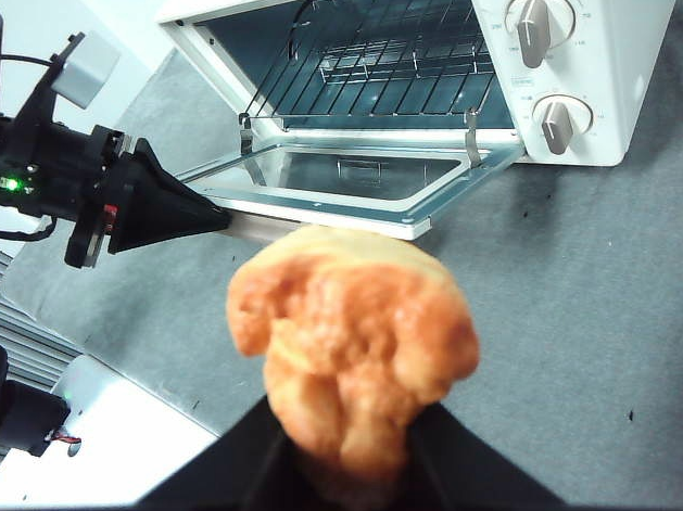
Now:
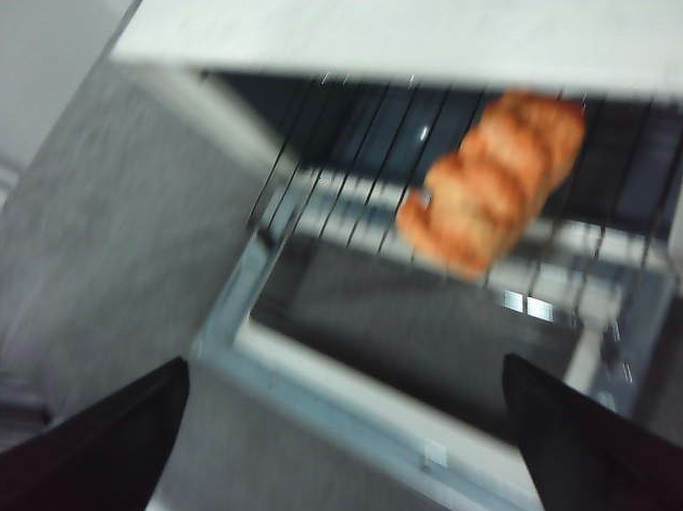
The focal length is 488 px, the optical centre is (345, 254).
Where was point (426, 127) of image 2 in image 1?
[375, 94]
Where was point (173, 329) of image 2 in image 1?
[183, 264]
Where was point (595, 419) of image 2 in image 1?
on the gripper
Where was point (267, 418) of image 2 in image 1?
hidden
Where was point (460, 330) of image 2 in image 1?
hidden
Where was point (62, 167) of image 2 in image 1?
hidden
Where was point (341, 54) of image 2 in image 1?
out of view
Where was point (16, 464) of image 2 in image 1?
on the gripper
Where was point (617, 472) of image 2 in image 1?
on the gripper
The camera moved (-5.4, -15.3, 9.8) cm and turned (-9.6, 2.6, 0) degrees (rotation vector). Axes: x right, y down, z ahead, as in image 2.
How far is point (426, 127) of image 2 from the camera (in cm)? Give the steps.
Same point in image 1: (375, 94)
Lens distortion: small
Without the rotation = (375, 94) rotated by (9.6, -2.6, 0) degrees = (354, -2)
Parallax in y = -2 − 127 = -129 px
Pixels from centre = -2 − 254 = -256 px
Depth = (focal length × move down − pixels from centre × move ahead) / parallax = (488 × (-15.3) − (-256) × 9.8) / (-129) = (-7466.4 − (-2508.8)) / (-129) = -4957.6 / (-129) = 38.4 cm
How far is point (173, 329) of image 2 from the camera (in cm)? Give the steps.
Same point in image 1: (183, 264)
Lens distortion: small
Without the rotation = (183, 264) rotated by (9.6, -2.6, 0) degrees = (156, 181)
Parallax in y = 181 − 329 = -148 px
Pixels from centre = 181 − 254 = -73 px
Depth = (focal length × move down − pixels from centre × move ahead) / parallax = (488 × (-15.3) − (-73) × 9.8) / (-148) = (-7466.4 − (-715.4)) / (-148) = -6751 / (-148) = 45.6 cm
